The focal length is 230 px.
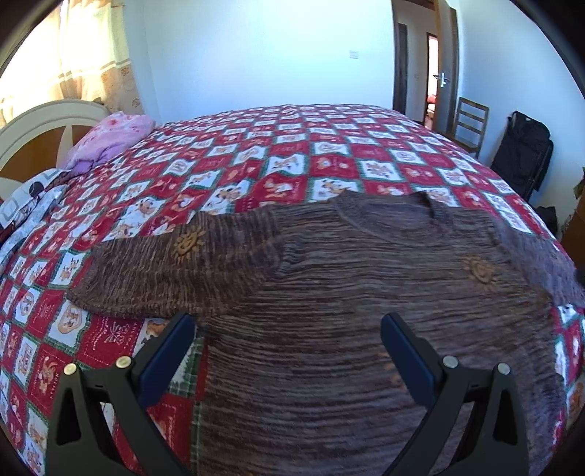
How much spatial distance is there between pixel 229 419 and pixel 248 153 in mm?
502

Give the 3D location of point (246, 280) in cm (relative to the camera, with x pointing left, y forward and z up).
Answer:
(3.8, 21.0, -2.9)

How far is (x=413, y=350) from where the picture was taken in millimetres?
71

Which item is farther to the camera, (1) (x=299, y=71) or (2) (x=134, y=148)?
(1) (x=299, y=71)

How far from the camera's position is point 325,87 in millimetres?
1722

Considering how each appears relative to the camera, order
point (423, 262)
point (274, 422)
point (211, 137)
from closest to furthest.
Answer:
point (274, 422), point (423, 262), point (211, 137)

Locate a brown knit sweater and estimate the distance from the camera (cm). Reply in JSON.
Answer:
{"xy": [347, 293], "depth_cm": 19.7}

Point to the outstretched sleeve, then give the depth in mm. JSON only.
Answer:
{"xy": [157, 278], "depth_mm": 223}

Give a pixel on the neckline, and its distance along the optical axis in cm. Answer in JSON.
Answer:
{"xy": [384, 212], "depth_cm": 28.2}

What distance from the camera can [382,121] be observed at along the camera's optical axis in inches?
27.82

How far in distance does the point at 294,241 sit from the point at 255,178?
7.77 inches

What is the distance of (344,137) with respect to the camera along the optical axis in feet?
1.782

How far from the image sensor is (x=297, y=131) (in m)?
0.604

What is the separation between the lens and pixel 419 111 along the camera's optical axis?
2.964 meters

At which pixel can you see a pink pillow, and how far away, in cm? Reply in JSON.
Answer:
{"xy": [109, 139], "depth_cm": 76.8}

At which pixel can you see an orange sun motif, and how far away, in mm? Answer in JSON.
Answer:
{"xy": [188, 243], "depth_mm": 252}

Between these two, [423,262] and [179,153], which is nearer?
[423,262]

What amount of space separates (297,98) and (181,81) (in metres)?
1.191

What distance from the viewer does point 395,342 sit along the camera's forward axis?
87mm

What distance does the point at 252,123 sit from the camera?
0.755 m

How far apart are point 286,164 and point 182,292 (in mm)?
304

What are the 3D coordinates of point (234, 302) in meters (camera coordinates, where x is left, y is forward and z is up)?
(0.047, 0.195, -0.048)
